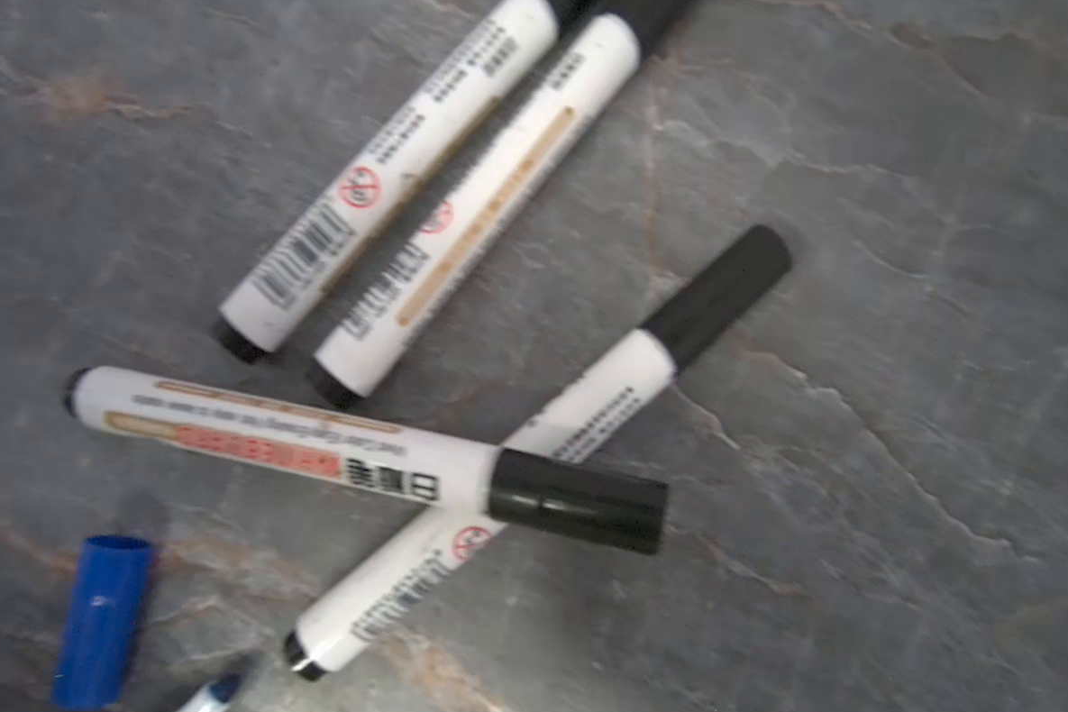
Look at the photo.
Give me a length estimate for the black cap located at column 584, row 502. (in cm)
Looks like 3.3 cm.

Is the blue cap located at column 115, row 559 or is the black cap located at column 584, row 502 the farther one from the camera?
The blue cap, it's more distant.

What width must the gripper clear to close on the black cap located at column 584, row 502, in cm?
Maybe 1.3 cm.

